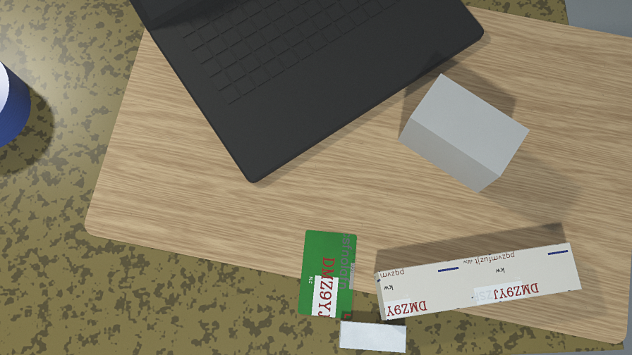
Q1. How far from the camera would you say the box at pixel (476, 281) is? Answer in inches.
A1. ~21.5 inches

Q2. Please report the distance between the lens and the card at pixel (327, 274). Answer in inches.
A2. ~22.8 inches

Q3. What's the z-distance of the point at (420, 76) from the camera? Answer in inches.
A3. ~24.7 inches

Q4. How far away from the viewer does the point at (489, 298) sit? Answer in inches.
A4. ~21.3 inches

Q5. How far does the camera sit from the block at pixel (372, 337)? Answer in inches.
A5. ~21.6 inches

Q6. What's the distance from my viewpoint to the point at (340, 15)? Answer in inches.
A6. ~25.2 inches

